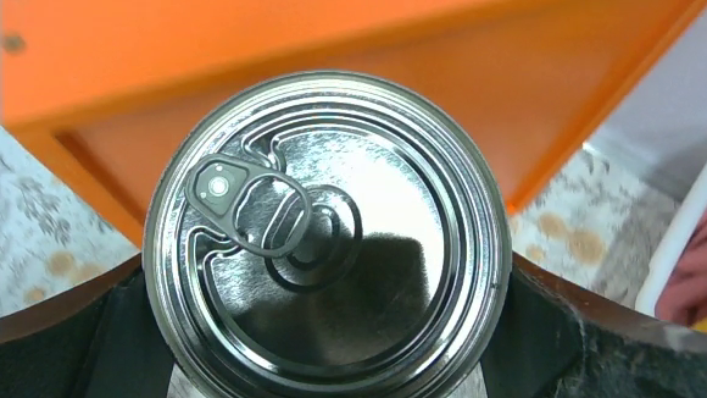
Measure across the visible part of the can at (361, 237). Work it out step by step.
Physical size ~ 8.2 cm
Endpoints: (165, 336), (490, 174)
Size in pixels = sqrt((490 - 165)**2 + (336 - 174)**2) = 363 px
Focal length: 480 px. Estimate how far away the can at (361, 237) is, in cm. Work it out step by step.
Depth = focal length * physical size / size in pixels = 480 * 8.2 / 363 = 10.8 cm
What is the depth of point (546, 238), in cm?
51.0
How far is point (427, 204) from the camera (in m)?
0.111
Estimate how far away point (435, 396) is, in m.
0.105
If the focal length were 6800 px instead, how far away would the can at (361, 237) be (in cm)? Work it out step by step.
Depth = focal length * physical size / size in pixels = 6800 * 8.2 / 363 = 153.6 cm
